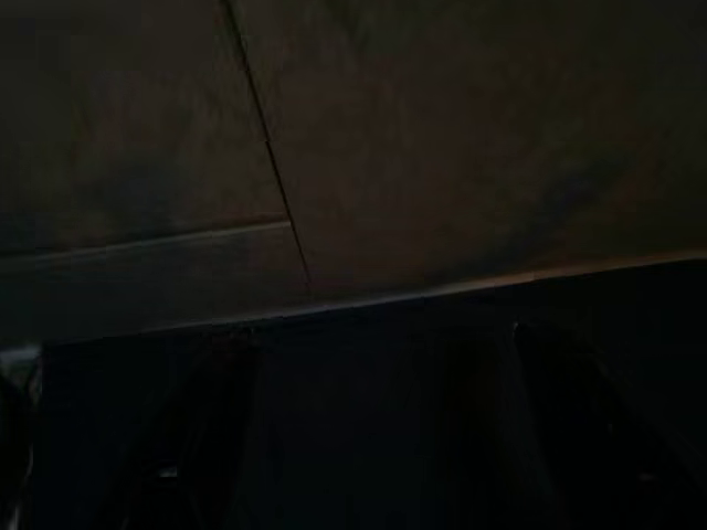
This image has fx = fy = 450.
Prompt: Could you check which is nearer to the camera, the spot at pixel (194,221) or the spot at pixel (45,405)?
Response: The spot at pixel (194,221).

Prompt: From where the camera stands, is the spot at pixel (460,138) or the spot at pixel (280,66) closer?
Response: The spot at pixel (280,66).

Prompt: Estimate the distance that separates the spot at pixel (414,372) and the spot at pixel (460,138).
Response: 0.476 meters.

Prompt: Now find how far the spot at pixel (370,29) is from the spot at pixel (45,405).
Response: 0.786 meters.

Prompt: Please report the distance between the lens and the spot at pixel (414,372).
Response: 0.739 meters.

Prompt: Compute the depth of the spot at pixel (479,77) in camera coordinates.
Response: 0.300 meters.

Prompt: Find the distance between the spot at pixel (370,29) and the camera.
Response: 0.258 meters.

